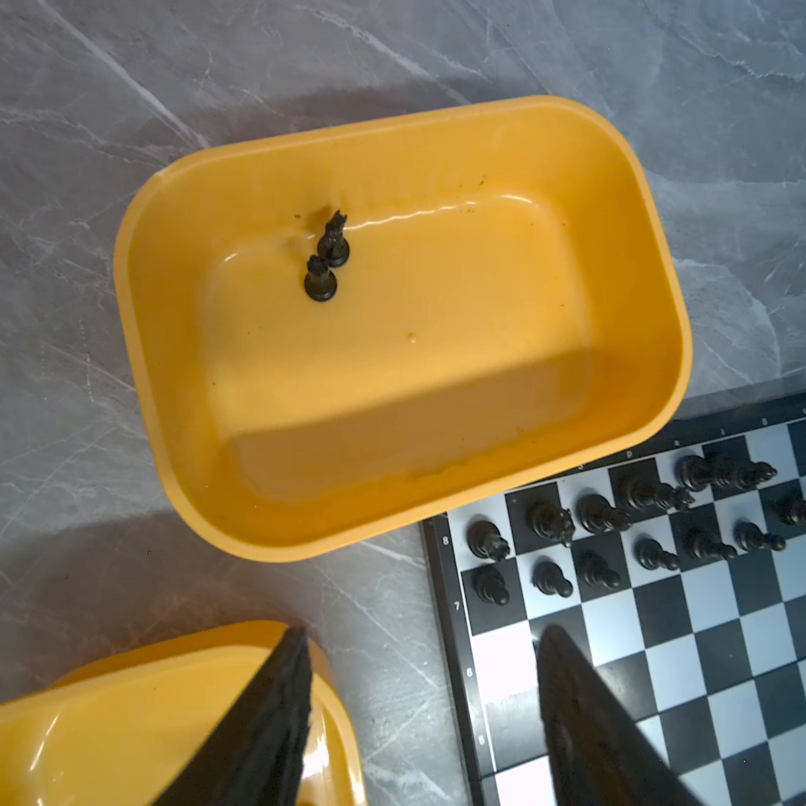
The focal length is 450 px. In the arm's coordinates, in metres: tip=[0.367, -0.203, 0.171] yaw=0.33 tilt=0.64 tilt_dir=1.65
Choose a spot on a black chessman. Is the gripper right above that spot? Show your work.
Black chessman: at (489, 547)
Spot straight below the gripper: (371, 538)
Offset right in the image ~ 0.054 m
Offset up in the image ~ 0.000 m
Image right, in the arm's axes = (cos(yaw), sin(yaw)) = (cos(0.33), sin(0.33)) = (0.946, 0.324)
Image up, in the arm's axes = (-sin(yaw), cos(yaw)) = (-0.324, 0.946)
Move = offset right * image right + offset up * image up = 0.054 * (0.946, 0.324) + 0.000 * (-0.324, 0.946) = (0.051, 0.017) m
Goal = tip + move = (0.367, -0.203) + (0.051, 0.017) = (0.418, -0.186) m
Distance to move = sqrt(0.051**2 + 0.017**2) = 0.054 m
Lined up (within 0.02 m)? 0.054 >= 0.02, so no
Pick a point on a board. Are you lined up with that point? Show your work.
Board: at (745, 653)
Spot straight below the gripper: (371, 538)
Offset right in the image ~ 0.215 m
Offset up in the image ~ -0.064 m
Image right, in the arm's axes = (cos(yaw), sin(yaw)) = (cos(0.33), sin(0.33)) = (0.946, 0.324)
Image up, in the arm's axes = (-sin(yaw), cos(yaw)) = (-0.324, 0.946)
Move = offset right * image right + offset up * image up = 0.215 * (0.946, 0.324) + (-0.064) * (-0.324, 0.946) = (0.224, 0.009) m
Goal = tip + move = (0.367, -0.203) + (0.224, 0.009) = (0.591, -0.194) m
Distance to move = sqrt(0.224**2 + 0.009**2) = 0.224 m
Lined up (within 0.02 m)? 0.224 >= 0.02, so no
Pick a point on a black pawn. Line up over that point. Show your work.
Black pawn: at (547, 575)
Spot straight below the gripper: (371, 538)
Offset right in the image ~ 0.090 m
Offset up in the image ~ -0.017 m
Image right, in the arm's axes = (cos(yaw), sin(yaw)) = (cos(0.33), sin(0.33)) = (0.946, 0.324)
Image up, in the arm's axes = (-sin(yaw), cos(yaw)) = (-0.324, 0.946)
Move = offset right * image right + offset up * image up = 0.090 * (0.946, 0.324) + (-0.017) * (-0.324, 0.946) = (0.091, 0.013) m
Goal = tip + move = (0.367, -0.203) + (0.091, 0.013) = (0.458, -0.190) m
Distance to move = sqrt(0.091**2 + 0.013**2) = 0.092 m
Lined up before moving (within 0.02 m)? 0.092 >= 0.02, so no
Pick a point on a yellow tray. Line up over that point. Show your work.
Yellow tray: at (494, 356)
Spot straight below the gripper: (371, 538)
Offset right in the image ~ 0.070 m
Offset up in the image ~ 0.096 m
Image right, in the arm's axes = (cos(yaw), sin(yaw)) = (cos(0.33), sin(0.33)) = (0.946, 0.324)
Image up, in the arm's axes = (-sin(yaw), cos(yaw)) = (-0.324, 0.946)
Move = offset right * image right + offset up * image up = 0.070 * (0.946, 0.324) + 0.096 * (-0.324, 0.946) = (0.035, 0.113) m
Goal = tip + move = (0.367, -0.203) + (0.035, 0.113) = (0.402, -0.090) m
Distance to move = sqrt(0.035**2 + 0.113**2) = 0.118 m
Lined up before moving (within 0.02 m)? 0.118 >= 0.02, so no
